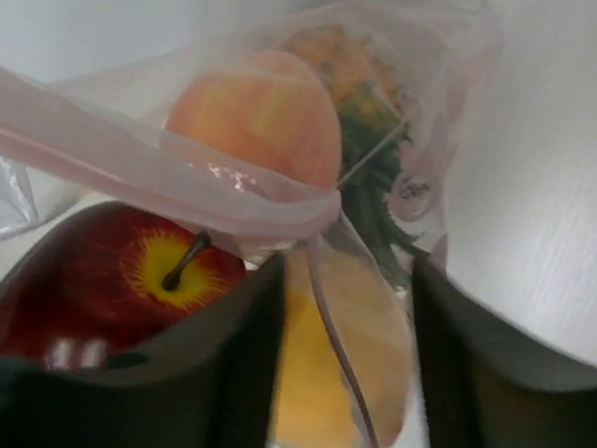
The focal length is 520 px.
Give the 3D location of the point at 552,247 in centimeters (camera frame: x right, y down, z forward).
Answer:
(17.9, 1.5, 34.8)

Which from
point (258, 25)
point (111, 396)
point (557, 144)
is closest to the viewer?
point (111, 396)

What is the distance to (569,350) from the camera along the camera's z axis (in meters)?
0.355

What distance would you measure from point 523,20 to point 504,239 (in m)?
0.150

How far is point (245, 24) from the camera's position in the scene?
395 millimetres

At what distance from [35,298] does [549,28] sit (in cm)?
33.2

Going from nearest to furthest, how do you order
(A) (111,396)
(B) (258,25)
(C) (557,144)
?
(A) (111,396), (C) (557,144), (B) (258,25)

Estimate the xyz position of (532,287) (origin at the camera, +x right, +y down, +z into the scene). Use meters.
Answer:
(0.168, 0.044, 0.358)

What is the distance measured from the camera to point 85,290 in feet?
0.495

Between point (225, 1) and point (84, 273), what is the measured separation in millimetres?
307

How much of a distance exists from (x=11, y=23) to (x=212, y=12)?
199mm

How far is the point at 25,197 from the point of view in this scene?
0.143 metres

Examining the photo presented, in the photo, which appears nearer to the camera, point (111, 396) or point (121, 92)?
point (111, 396)

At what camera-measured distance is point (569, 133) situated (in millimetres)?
330

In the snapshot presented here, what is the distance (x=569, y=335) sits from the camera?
1.162 ft

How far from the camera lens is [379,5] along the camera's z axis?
358 mm

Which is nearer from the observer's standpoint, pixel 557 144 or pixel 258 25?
pixel 557 144

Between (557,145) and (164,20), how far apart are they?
316 mm

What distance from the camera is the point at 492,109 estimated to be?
1.130ft

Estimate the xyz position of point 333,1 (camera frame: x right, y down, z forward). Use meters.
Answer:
(0.025, -0.163, 0.369)

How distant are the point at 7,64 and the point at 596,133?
49.4cm

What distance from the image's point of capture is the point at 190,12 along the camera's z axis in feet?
1.340

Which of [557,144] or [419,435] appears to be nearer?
[557,144]
